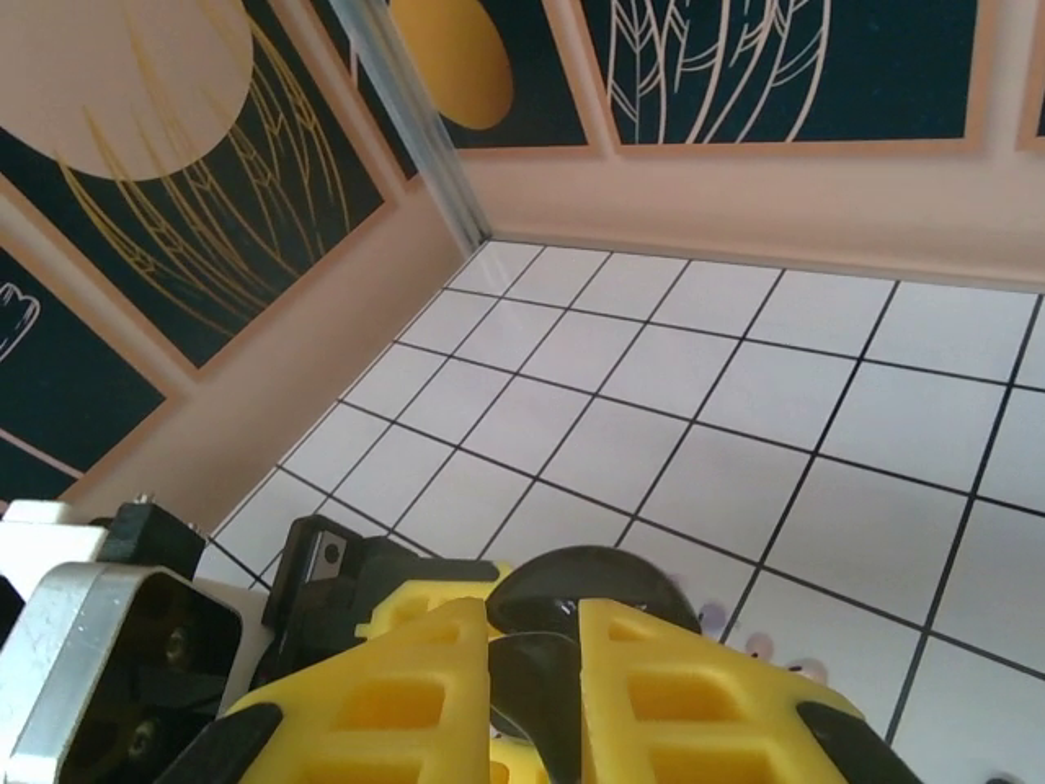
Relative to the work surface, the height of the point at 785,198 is 0.055 meters.
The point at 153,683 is 0.328 meters above the work surface.
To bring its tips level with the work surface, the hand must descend 0.334 meters.
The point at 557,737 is 0.327 meters above the work surface.
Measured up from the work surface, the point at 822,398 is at 0.000 meters.
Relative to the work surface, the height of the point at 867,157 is 0.097 meters.
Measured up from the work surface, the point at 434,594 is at 0.285 meters.
